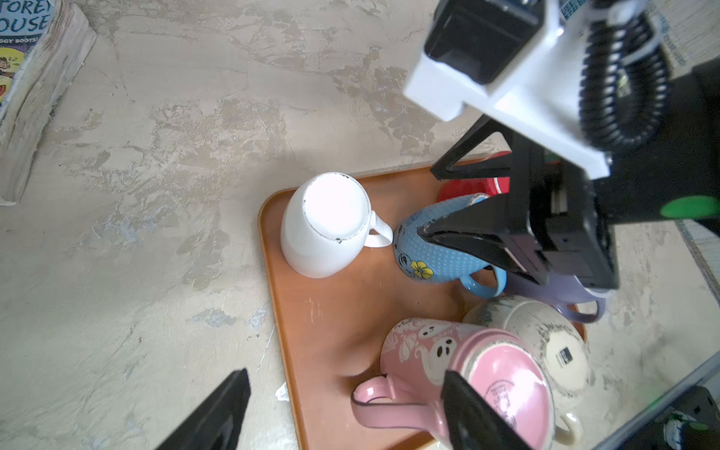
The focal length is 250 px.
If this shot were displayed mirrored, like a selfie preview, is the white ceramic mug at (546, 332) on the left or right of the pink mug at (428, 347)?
Left
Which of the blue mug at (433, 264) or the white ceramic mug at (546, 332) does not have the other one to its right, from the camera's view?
The white ceramic mug
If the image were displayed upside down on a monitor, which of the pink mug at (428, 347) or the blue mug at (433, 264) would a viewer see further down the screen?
The blue mug
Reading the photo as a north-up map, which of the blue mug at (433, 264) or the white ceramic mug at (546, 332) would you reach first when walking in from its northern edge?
The blue mug
